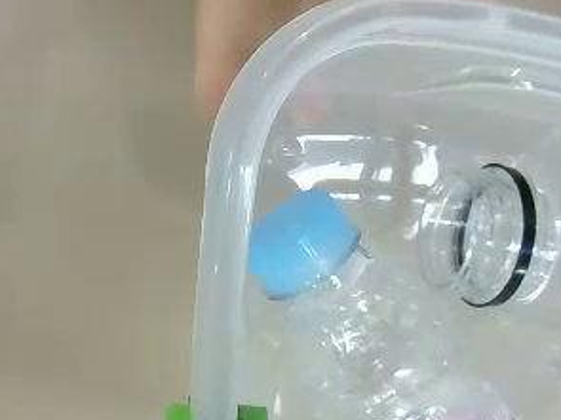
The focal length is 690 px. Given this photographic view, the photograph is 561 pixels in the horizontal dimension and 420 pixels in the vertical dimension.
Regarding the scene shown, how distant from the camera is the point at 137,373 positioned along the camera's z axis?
35.3cm

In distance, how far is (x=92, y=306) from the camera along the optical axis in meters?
0.341

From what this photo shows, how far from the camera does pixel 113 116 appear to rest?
323mm

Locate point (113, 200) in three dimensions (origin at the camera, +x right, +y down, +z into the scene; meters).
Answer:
(-0.081, -0.005, 0.331)

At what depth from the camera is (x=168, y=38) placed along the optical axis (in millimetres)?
320

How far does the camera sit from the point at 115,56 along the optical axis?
12.47 inches

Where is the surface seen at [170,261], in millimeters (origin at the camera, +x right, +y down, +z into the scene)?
(-55, 26, 343)

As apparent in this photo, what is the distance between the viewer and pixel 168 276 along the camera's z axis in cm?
34.5

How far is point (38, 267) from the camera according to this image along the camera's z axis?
1.087 feet

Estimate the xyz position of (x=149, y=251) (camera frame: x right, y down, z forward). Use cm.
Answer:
(-6.5, 2.1, 34.0)

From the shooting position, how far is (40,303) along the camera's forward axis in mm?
335

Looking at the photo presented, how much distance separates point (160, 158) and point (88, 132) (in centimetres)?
3.7

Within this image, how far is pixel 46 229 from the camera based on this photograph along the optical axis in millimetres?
328
